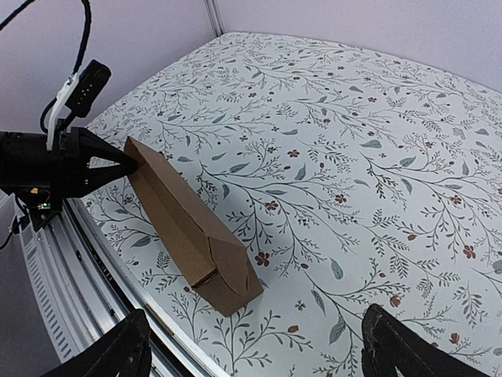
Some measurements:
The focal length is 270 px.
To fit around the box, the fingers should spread six centimetres.
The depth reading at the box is twenty-two centimetres.
